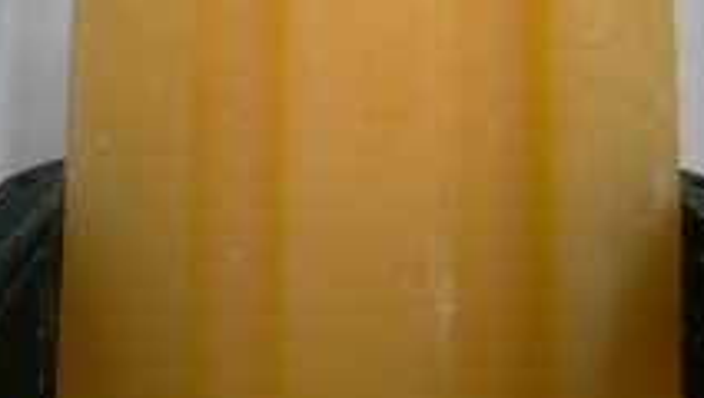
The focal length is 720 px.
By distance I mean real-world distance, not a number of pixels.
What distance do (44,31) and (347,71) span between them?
0.119 metres

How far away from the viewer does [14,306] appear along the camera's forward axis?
68mm

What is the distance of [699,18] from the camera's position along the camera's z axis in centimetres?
17.7

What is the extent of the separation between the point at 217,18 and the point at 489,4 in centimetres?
2.8

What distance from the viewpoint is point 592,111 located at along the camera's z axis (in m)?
0.075

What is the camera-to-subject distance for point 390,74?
0.073m

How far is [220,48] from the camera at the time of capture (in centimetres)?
7.3

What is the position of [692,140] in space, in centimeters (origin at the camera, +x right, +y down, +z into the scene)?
(7.9, -1.4, 17.5)

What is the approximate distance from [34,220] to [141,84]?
18 mm

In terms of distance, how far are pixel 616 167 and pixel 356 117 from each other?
2.7 centimetres

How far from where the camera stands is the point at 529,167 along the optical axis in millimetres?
75

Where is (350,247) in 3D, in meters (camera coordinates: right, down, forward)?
(0.000, 0.005, 0.072)

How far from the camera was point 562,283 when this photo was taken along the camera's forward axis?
75mm

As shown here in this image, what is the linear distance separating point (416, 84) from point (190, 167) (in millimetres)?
24

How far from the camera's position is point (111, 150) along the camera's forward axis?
0.072 meters

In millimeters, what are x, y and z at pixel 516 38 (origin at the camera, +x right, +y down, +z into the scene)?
(17, -17, 76)

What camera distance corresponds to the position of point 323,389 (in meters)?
0.072

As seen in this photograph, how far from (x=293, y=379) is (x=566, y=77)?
0.135 feet
